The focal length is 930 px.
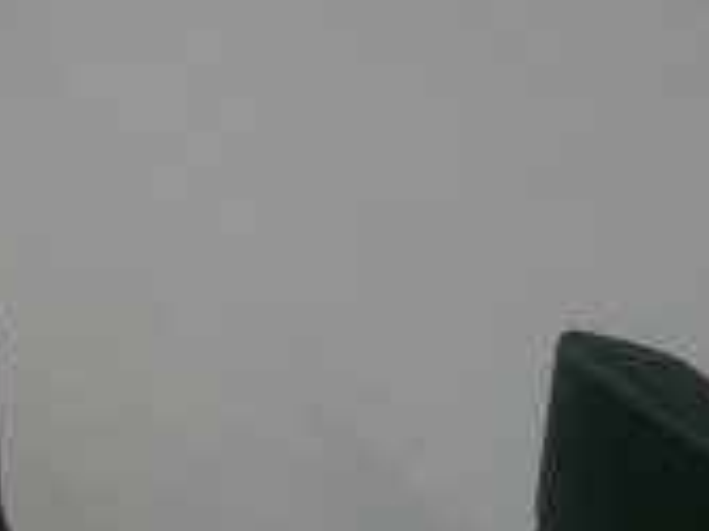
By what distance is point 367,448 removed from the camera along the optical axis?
0.611ft

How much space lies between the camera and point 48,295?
0.644 feet

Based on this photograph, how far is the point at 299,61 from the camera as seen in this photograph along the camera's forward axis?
0.29 meters

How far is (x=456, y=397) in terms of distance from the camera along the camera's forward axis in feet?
0.66

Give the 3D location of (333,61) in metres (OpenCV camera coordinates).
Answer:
(-0.008, -0.062, 0.291)

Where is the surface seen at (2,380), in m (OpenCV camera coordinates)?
(-0.071, 0.023, 0.177)

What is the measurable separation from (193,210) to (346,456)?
0.08 metres

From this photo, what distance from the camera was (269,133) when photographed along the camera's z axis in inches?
10.14

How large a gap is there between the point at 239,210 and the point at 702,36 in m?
0.20

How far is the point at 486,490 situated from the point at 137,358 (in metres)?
0.07

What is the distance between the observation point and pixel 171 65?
0.893 feet

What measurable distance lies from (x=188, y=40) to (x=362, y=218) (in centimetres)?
9.0

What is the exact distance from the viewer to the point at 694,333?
0.767 ft

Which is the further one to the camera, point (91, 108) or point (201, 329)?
point (91, 108)

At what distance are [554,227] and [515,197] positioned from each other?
13 millimetres

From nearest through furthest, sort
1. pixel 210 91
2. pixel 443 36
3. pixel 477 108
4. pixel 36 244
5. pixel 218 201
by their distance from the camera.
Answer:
1. pixel 36 244
2. pixel 218 201
3. pixel 210 91
4. pixel 477 108
5. pixel 443 36

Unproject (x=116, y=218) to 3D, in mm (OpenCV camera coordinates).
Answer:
(-58, -12, 219)

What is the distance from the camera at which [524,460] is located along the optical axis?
0.19 meters

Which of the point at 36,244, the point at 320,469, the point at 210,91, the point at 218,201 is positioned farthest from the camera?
the point at 210,91

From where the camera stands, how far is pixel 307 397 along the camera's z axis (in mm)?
192

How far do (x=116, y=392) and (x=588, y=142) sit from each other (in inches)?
6.48

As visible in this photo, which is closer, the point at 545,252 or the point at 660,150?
the point at 545,252

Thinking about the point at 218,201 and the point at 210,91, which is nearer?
the point at 218,201
